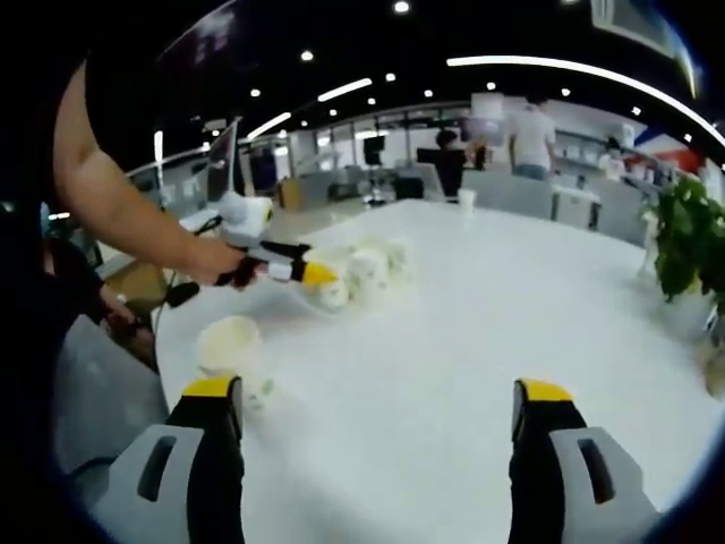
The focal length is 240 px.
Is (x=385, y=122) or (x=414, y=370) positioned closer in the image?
(x=414, y=370)

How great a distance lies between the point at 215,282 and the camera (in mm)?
302

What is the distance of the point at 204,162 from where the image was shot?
430.6 cm

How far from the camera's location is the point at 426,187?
94.13 inches

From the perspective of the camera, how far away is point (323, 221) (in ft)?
13.005

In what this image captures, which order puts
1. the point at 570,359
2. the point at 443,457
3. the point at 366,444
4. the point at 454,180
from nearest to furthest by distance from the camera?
the point at 443,457 < the point at 366,444 < the point at 570,359 < the point at 454,180

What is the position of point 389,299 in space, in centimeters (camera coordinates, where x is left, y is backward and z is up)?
(-2.6, -39.7, -4.1)

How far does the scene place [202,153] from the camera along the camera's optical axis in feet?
13.783

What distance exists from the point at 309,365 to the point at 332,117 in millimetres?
6138

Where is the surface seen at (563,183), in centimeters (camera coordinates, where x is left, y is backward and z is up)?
(-355.3, -317.9, 172.7)

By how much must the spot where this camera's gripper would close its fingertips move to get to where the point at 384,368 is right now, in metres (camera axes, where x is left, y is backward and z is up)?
(-0.002, -0.141, -0.055)

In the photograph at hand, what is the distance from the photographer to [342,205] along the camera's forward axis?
494.5cm

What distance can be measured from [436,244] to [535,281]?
0.279 meters

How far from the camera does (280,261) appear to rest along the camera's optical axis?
310mm

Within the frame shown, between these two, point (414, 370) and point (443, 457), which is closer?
point (443, 457)

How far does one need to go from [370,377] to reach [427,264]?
1.017 ft

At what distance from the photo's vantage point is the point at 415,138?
4.917 metres

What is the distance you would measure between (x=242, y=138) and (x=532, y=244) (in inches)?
250.18

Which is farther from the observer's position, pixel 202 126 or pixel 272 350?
pixel 202 126

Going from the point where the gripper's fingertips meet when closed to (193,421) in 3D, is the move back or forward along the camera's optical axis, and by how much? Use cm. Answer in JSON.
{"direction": "back", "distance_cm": 7.0}

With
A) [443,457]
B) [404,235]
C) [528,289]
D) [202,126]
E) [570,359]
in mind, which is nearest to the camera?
[443,457]

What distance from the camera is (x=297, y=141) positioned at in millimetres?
4924

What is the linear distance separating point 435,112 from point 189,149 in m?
5.920

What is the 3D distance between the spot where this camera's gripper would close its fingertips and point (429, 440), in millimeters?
118

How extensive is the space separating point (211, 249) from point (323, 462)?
29.9 centimetres

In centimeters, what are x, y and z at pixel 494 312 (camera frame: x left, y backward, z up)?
(-18.9, -33.8, -5.8)

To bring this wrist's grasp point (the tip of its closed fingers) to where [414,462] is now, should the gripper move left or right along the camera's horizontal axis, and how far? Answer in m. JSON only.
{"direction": "right", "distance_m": 0.024}
